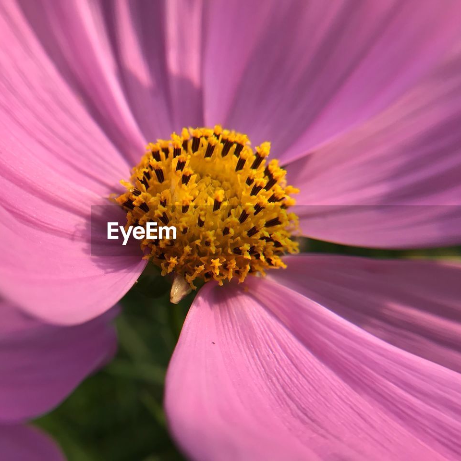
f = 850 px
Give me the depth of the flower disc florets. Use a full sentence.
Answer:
The z-distance from the camera to the flower disc florets is 6.7 cm.
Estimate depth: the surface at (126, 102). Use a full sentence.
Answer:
The depth of the surface at (126, 102) is 7.7 cm.
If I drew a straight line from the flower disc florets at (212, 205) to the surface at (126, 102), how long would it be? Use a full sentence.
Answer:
Measured point to point, the flower disc florets at (212, 205) and the surface at (126, 102) are 1.6 cm apart.
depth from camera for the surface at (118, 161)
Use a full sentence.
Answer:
The camera sees the surface at (118, 161) at a depth of 7.4 cm.
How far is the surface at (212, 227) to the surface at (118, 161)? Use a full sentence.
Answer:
Measured in 3D, the distance from the surface at (212, 227) to the surface at (118, 161) is 1.3 cm.
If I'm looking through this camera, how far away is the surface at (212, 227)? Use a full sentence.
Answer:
The image puts the surface at (212, 227) at a depth of 6.6 cm.
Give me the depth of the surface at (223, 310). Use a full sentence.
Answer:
The surface at (223, 310) lies at roughly 6.6 cm from the camera.
